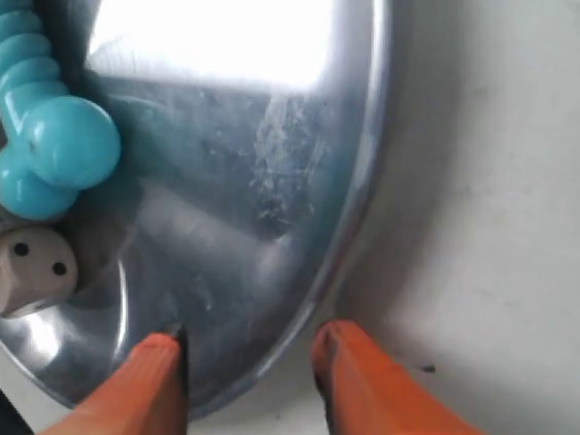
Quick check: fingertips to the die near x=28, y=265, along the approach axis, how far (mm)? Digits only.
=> 74
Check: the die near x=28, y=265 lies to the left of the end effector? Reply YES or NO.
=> YES
